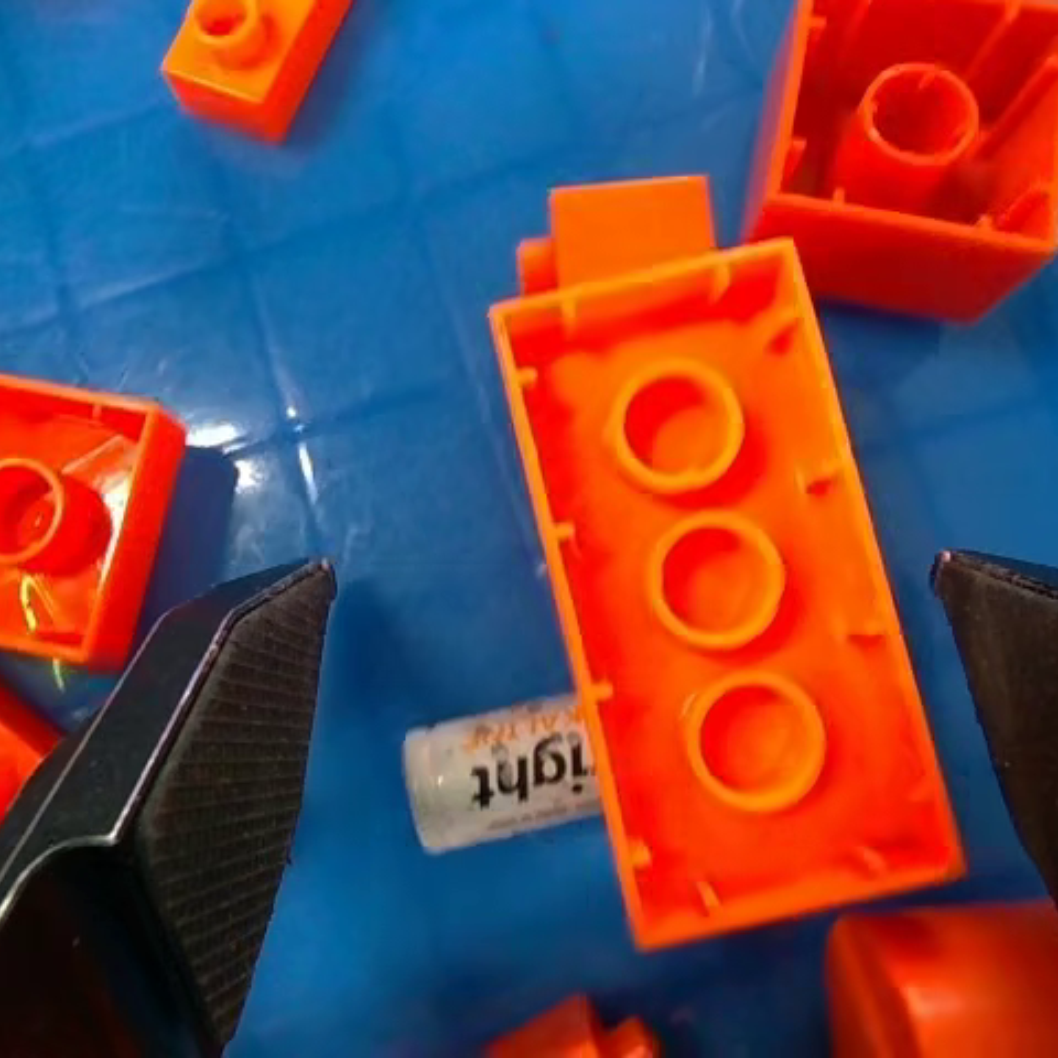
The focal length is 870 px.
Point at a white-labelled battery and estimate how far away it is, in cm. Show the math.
Position in the image: (503, 772)
Endpoints: (485, 714), (514, 834)
Span in the image = sqrt((514 - 485)^2 + (834 - 714)^2) = 123 px
True span: about 1.5 cm
Distance = focal length * true span / span in the image = 870 * 1.5 / 123 = 10.6 cm
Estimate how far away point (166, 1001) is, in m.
0.065
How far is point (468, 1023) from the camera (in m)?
0.105
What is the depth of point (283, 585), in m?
0.088
